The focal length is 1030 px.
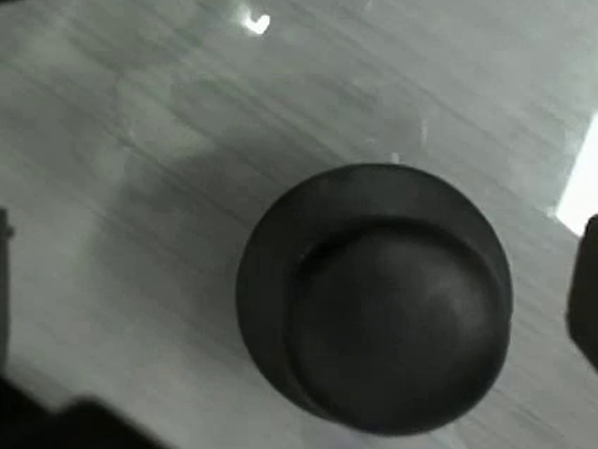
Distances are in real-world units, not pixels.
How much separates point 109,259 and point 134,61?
0.052m

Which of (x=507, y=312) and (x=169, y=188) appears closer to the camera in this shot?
(x=507, y=312)

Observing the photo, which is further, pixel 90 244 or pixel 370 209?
pixel 90 244

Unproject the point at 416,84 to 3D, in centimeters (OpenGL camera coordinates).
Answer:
(2.8, 3.5, -26.5)

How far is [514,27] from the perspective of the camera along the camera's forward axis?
26.4 centimetres

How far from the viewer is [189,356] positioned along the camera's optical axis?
272mm

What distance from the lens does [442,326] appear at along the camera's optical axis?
0.742 ft

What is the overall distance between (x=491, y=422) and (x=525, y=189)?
0.060 m

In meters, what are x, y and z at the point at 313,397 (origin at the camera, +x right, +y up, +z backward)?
(0.002, -0.037, -0.233)

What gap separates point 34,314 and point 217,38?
8.6cm

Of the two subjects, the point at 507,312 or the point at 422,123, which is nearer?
the point at 507,312

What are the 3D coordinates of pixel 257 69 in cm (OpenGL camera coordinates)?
(-1.0, 3.9, -26.0)

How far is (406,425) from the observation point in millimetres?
235

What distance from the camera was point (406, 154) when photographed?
0.268 metres

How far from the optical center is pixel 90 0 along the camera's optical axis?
251 mm

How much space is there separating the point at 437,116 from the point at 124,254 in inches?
3.38

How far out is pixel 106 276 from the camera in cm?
26.6

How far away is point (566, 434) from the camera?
0.285 metres

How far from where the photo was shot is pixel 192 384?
0.898 ft

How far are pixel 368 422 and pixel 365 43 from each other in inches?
3.60

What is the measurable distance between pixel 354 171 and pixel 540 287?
6.4 cm
